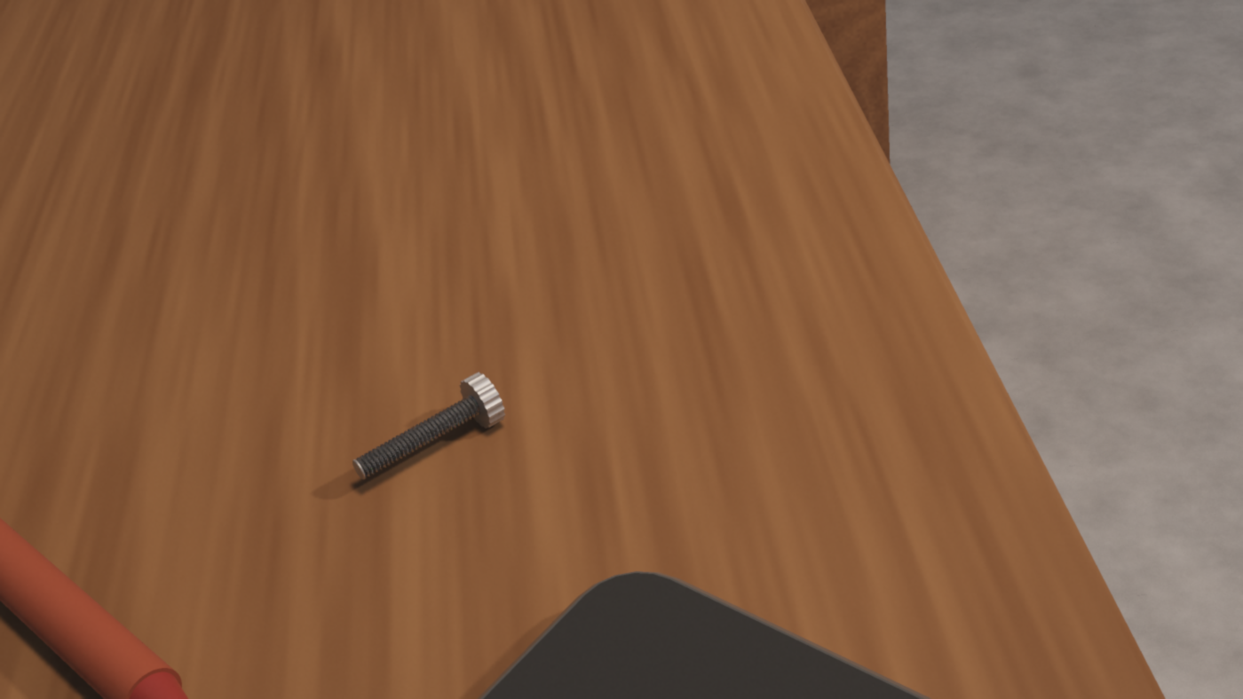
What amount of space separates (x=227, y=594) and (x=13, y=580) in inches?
1.31

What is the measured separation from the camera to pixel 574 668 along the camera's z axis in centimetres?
21.1

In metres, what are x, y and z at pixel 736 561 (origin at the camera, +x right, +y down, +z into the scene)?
(0.018, 0.033, 0.234)

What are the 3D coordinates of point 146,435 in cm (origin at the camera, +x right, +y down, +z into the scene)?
(-8.8, 1.6, 27.9)

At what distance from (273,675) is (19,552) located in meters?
0.050

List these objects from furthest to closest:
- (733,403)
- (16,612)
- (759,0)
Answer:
(759,0)
(733,403)
(16,612)

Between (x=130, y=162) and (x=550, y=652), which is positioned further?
(x=130, y=162)

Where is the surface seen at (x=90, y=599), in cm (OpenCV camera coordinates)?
(-8.3, 3.9, 23.6)

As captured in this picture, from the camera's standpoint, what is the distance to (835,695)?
0.202 metres

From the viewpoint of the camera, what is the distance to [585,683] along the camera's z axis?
0.685ft

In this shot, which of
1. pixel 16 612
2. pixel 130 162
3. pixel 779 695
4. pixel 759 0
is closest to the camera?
pixel 779 695

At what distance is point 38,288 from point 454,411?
11.8 centimetres

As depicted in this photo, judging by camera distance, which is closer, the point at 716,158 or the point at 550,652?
the point at 550,652

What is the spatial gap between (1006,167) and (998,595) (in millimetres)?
1500

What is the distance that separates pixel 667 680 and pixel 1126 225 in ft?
4.718

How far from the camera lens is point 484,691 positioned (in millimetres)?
212

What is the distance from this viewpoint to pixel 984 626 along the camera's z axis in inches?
8.58

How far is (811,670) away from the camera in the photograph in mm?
205

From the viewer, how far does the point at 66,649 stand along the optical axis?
22.8cm

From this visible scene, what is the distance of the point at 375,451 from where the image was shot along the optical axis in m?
0.257

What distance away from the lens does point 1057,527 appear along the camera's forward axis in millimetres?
231

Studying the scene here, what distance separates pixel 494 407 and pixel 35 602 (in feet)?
0.263
